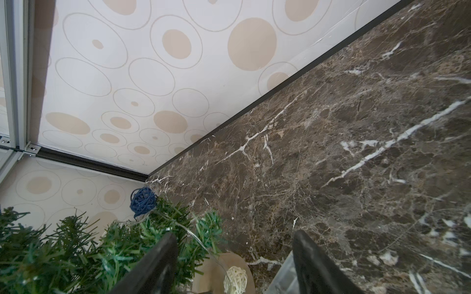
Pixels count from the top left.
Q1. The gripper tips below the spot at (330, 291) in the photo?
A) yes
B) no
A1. B

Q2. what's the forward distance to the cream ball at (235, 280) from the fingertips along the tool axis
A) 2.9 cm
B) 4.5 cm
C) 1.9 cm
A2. B

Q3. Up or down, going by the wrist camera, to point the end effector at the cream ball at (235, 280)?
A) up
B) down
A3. B

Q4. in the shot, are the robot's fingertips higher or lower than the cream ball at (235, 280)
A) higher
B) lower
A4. A

